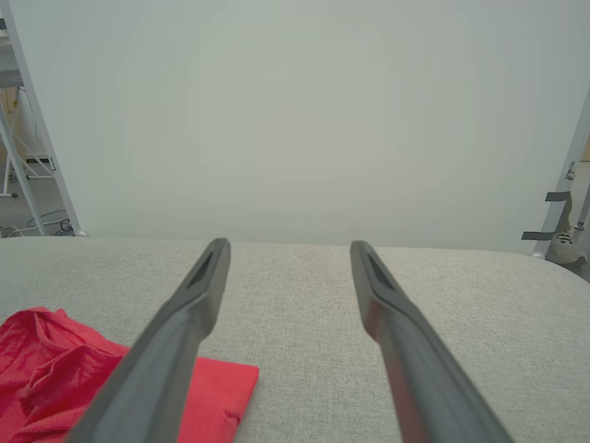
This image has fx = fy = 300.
**In this picture, how far from the camera is the point at (29,80) in inches?**
26.0 in.

**For this image, is the camera closer to the point at (93,92) or not, when compared with the point at (68,269)? True or false?**
False.

**How far does the camera sit from the point at (197,402) in inches?**
9.0 in.

**Need to know if the point at (297,155) is further from the camera than the point at (248,258). True or false?**
True.

